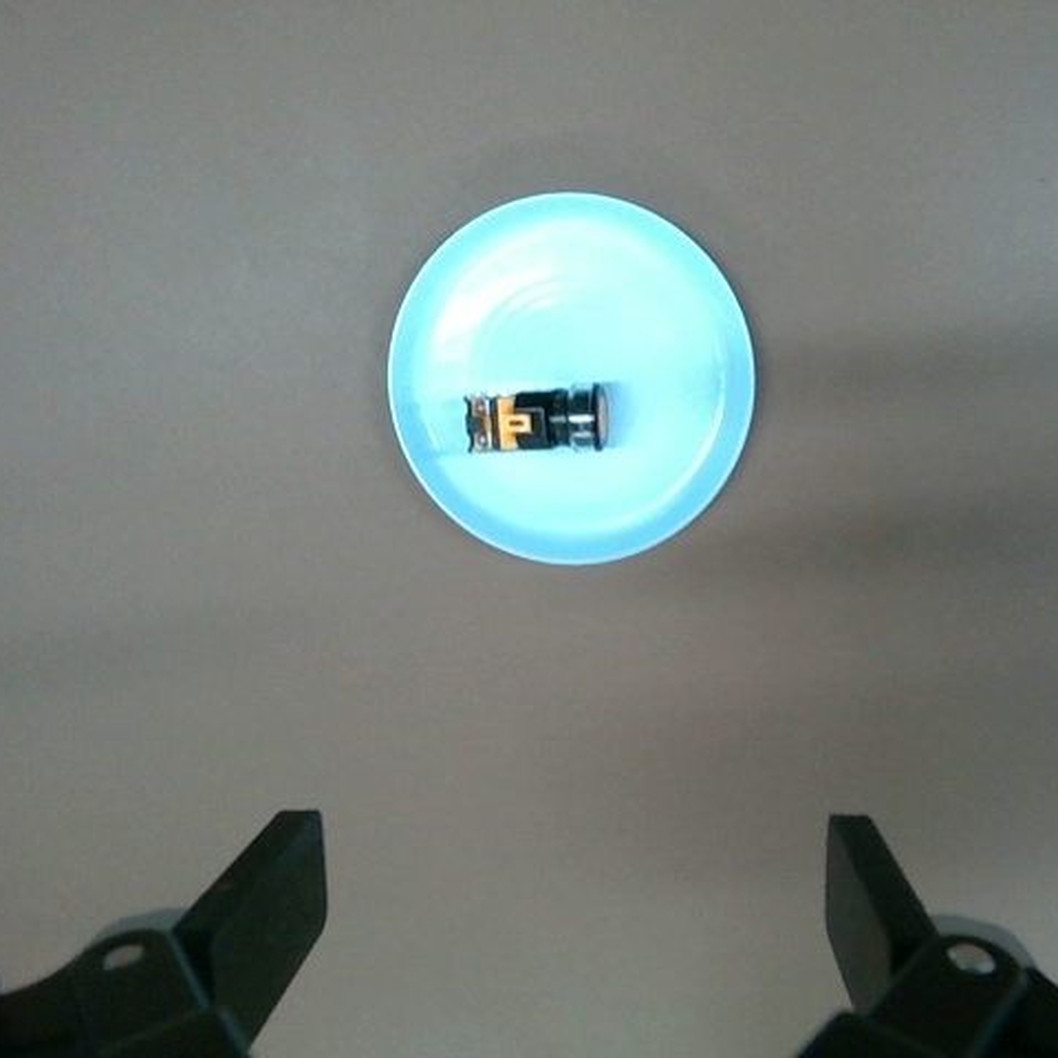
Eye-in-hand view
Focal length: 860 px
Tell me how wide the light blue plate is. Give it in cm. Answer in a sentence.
It measures about 18.4 cm.

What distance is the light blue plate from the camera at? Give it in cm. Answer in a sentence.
It's about 43.3 cm away.

